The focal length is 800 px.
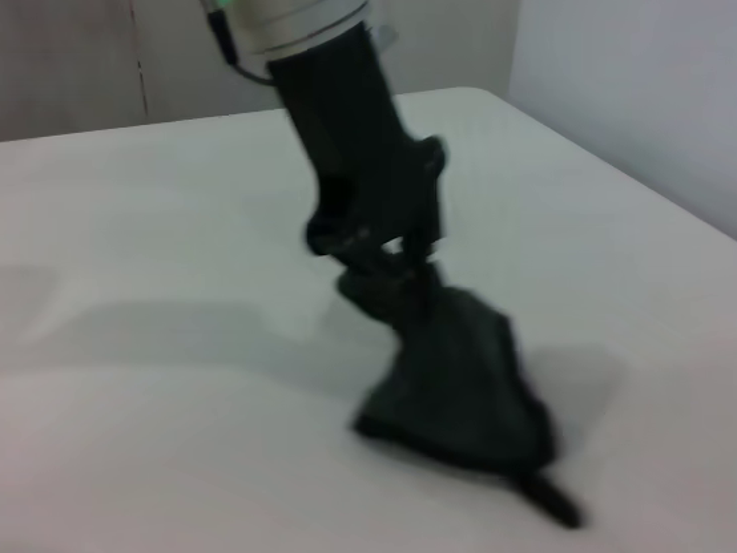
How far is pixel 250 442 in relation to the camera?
0.400 meters

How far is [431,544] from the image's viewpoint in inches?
13.77

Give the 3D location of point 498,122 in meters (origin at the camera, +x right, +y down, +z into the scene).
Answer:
(0.126, -0.149, 0.783)

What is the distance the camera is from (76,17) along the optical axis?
184.9cm

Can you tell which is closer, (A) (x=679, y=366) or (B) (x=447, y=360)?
(B) (x=447, y=360)

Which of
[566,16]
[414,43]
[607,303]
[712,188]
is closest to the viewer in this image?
[607,303]

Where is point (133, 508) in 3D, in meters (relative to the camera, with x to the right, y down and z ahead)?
(-0.105, 0.104, 0.362)

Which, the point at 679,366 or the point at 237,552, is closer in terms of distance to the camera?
the point at 237,552

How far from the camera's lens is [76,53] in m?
1.894

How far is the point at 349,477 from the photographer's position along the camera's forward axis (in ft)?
1.249

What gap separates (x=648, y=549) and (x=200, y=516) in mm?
195

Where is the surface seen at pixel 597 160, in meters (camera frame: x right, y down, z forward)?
(0.202, -0.103, 0.714)

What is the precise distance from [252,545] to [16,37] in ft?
5.914

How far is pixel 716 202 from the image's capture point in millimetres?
635

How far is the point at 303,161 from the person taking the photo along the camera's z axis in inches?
27.41

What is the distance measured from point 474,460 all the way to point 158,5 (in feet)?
5.702

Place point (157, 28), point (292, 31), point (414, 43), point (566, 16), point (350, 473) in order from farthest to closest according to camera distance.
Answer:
point (157, 28) → point (414, 43) → point (566, 16) → point (350, 473) → point (292, 31)

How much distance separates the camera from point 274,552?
34.3 cm

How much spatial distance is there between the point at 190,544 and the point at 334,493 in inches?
2.64

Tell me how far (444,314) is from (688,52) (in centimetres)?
36.9

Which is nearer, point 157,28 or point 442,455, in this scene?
point 442,455

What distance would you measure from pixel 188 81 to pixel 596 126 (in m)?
1.447

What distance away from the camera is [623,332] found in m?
0.492
